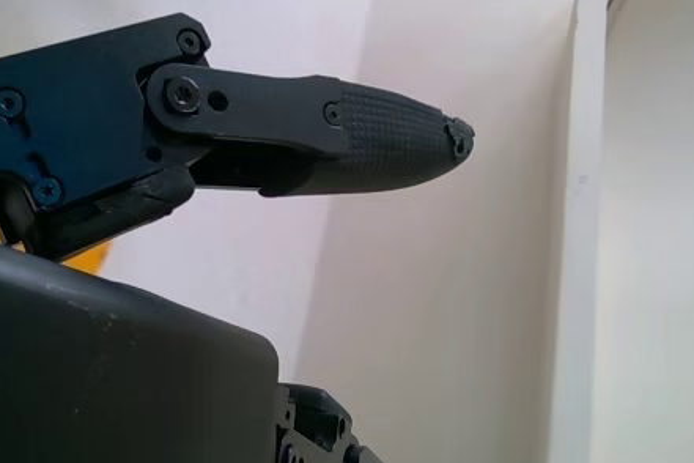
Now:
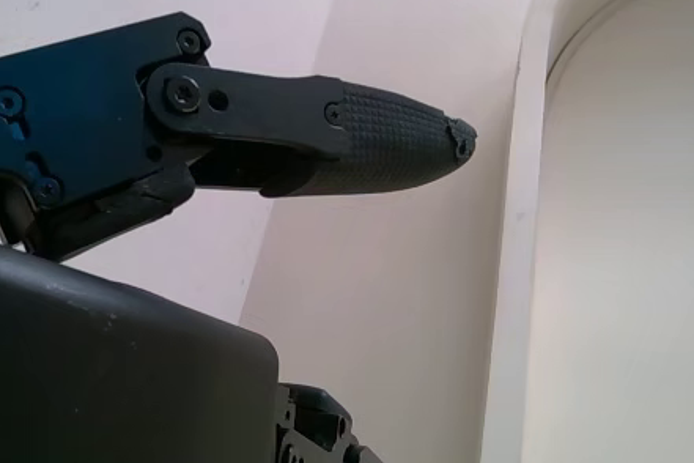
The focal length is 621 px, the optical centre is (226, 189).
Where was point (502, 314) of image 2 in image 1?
[571, 275]
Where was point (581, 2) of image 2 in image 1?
out of view
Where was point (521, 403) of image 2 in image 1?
[594, 363]
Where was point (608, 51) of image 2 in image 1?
out of view
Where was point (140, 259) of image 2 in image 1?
[231, 258]
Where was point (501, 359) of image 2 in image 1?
[571, 320]
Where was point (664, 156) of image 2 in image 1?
out of view
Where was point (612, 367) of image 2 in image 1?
[676, 316]
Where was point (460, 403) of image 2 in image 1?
[522, 357]
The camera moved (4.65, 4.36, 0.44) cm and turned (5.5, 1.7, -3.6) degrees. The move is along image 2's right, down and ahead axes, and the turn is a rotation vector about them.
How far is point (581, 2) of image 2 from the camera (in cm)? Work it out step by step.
Same point in image 1: out of view, so can't triangulate
Depth by eye ~ 85.2 cm
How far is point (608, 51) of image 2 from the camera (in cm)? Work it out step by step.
Same point in image 1: out of view, so can't triangulate
Depth by eye ~ 88.0 cm
